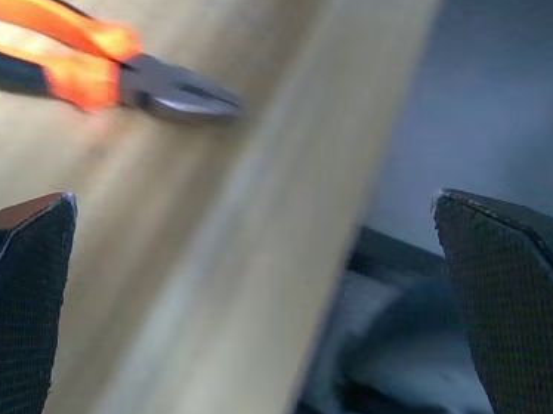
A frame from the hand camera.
Of the surface at (79, 108) and the surface at (399, 5), which lies nearer to the camera? Reply in plain English.
The surface at (79, 108) is closer.

Of the surface at (2, 402) and the surface at (18, 127), which lies nearer to the camera? Reply in plain English.
The surface at (2, 402) is closer.

Of the surface at (0, 297) and the surface at (87, 148), which lies nearer to the camera? Reply in plain English.
The surface at (0, 297) is closer.

Looking at this photo, what's the depth of the surface at (194, 9)? Reply in plain English.
Depth: 29.0 centimeters.

distance from the surface at (2, 402) to the surface at (0, 297)? Reply in plain English.
Estimated: 1.3 centimeters.

how far apart the surface at (194, 9) and the surface at (79, 108)
Reply in plain English.
8.8 centimeters or so.

